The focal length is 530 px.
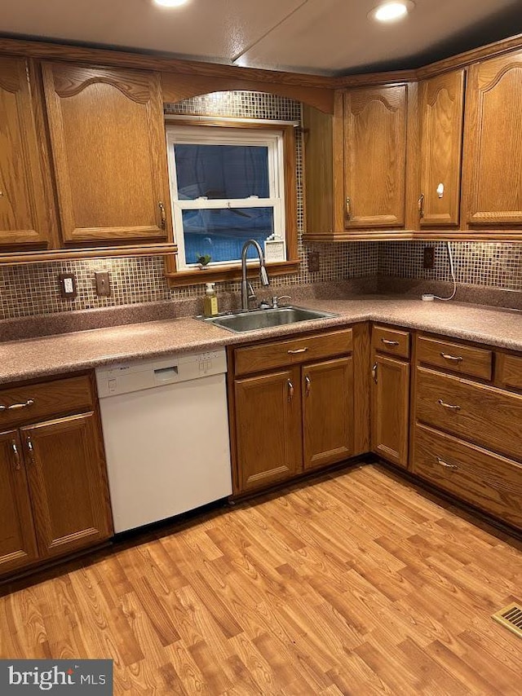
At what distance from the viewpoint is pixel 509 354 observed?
222 cm

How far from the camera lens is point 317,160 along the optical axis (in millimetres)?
3090

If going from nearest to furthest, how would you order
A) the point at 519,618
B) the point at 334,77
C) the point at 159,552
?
the point at 519,618 → the point at 159,552 → the point at 334,77

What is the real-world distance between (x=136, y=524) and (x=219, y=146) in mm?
2068

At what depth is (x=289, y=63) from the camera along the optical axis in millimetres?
2725

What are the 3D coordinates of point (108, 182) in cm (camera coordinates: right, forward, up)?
(-68, 236, 74)

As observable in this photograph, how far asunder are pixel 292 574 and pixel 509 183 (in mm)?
1979

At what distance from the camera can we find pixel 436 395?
259 cm

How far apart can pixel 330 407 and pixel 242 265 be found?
3.06ft

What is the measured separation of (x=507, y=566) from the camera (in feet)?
7.14

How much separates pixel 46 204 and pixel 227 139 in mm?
1178

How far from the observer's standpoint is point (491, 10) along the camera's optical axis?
219cm

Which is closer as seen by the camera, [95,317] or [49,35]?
[49,35]

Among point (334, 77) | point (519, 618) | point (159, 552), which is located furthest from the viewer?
point (334, 77)

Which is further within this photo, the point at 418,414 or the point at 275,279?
the point at 275,279

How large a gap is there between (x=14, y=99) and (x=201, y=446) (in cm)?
168

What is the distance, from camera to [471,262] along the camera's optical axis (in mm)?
3021

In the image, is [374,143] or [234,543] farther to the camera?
[374,143]

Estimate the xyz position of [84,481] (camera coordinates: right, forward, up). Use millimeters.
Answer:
(-752, 2252, -568)

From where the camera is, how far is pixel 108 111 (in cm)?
230

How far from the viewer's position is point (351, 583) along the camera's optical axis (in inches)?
83.8

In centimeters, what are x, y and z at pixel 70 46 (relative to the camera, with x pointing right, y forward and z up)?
(-80, 222, 127)

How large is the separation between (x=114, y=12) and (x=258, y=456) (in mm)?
2027
